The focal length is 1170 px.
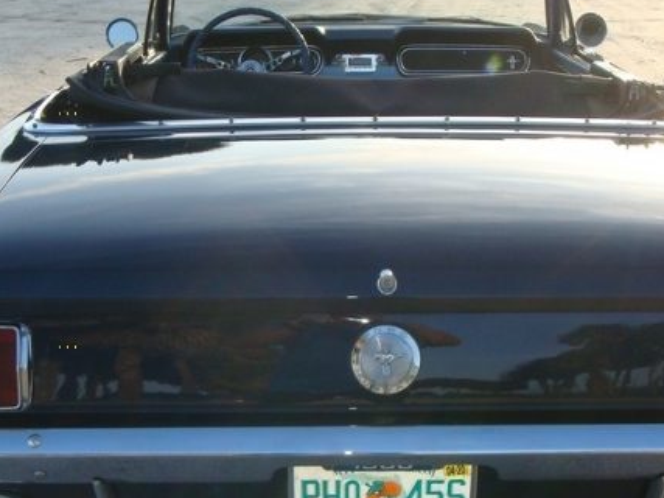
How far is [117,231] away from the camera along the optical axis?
229 cm

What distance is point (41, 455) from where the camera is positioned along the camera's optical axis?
2157mm

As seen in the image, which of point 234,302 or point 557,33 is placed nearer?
point 234,302

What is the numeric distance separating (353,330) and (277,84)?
1202 mm

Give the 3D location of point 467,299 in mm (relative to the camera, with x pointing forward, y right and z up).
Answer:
(2121, 246, -92)

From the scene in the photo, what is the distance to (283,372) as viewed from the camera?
2.15 m

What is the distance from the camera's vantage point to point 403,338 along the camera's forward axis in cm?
213

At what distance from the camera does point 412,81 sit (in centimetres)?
319

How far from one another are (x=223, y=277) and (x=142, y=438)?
1.08ft

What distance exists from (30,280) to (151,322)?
0.24 m

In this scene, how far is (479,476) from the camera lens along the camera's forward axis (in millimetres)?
2171

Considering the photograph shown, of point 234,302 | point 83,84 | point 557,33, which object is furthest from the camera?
point 557,33

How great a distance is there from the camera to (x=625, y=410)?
217cm

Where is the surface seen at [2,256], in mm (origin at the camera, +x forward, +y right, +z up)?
(2219, -618, -13)

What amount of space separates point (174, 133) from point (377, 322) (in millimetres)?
1054

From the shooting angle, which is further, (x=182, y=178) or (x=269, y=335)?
(x=182, y=178)

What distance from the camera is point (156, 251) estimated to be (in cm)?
221

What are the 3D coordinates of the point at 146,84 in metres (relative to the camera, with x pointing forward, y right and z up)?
(3.78, -0.59, 0.52)

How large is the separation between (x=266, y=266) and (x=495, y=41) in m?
2.45

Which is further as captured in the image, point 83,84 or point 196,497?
point 83,84

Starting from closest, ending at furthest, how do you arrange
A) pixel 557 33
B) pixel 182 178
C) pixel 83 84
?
1. pixel 182 178
2. pixel 83 84
3. pixel 557 33

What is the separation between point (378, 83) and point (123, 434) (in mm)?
1381

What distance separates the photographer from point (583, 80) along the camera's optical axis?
3352mm
